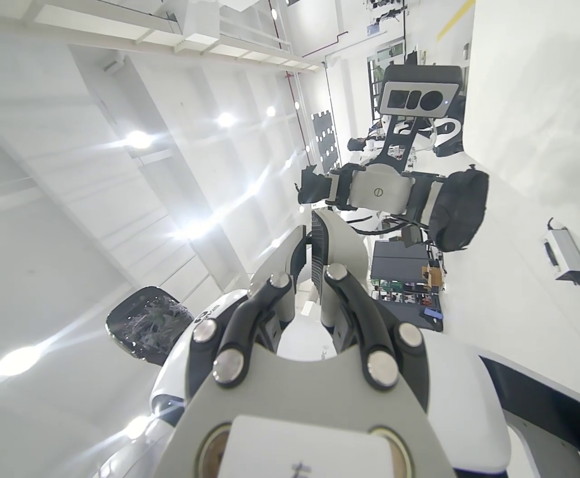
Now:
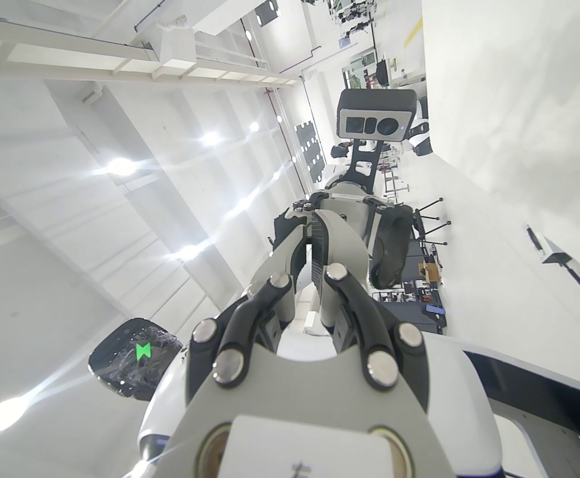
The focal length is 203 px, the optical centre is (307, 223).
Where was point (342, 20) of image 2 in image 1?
[374, 5]
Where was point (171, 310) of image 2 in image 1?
[176, 284]
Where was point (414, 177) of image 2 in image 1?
hidden
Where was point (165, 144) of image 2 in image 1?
[181, 121]
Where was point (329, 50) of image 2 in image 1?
[356, 37]
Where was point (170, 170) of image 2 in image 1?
[184, 148]
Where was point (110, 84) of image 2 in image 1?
[132, 54]
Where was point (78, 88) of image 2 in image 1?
[100, 55]
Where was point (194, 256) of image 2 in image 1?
[201, 236]
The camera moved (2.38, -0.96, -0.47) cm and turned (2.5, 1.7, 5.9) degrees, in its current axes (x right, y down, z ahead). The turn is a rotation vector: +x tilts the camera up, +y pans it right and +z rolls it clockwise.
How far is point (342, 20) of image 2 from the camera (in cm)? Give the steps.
In image 1: (374, 5)
Lens distortion: small
Without the rotation = (374, 5) rotated by (-2.5, -1.7, -5.9) degrees = (344, 20)
Parallax in x = 344 - 342 = 2 px, too small to triangulate
Estimated depth ~ 517.8 cm
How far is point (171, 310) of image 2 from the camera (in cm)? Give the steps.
In image 1: (176, 284)
Lens distortion: small
Without the rotation = (176, 284) rotated by (-2.5, -1.7, -5.9) degrees = (173, 309)
Parallax in x = 173 - 171 = 2 px, too small to triangulate
Estimated depth ~ 327.6 cm
